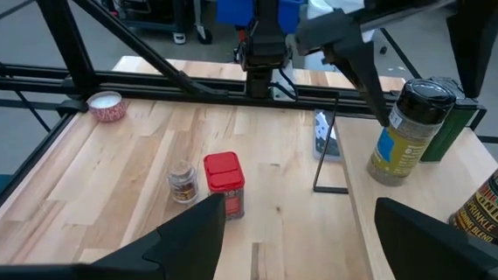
- Which half of the photo could you skip when looking for the lid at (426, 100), right or left?
- left
- Which way, right or left, is the wrong direction to pan the camera to centre the lid?
- left
